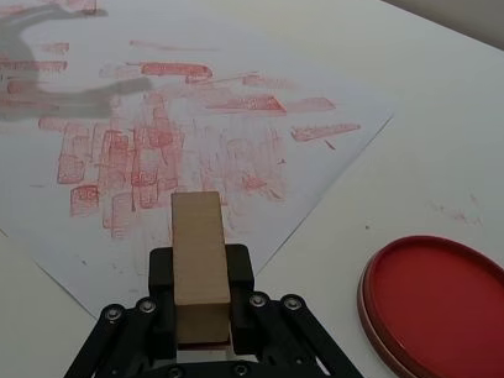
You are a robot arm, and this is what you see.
Prompt: how long the stamp in real life
[m]
Response: ~0.051 m.

